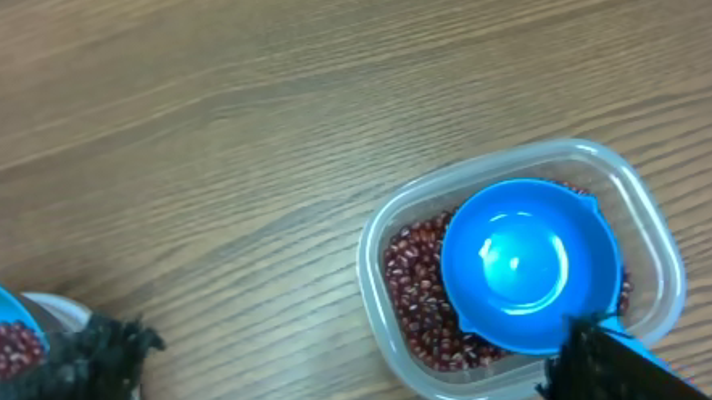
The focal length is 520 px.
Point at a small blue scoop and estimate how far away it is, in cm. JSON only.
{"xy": [529, 249], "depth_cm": 29.2}
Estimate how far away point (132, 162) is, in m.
0.375
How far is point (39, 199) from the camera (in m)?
0.368
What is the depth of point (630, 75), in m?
0.382
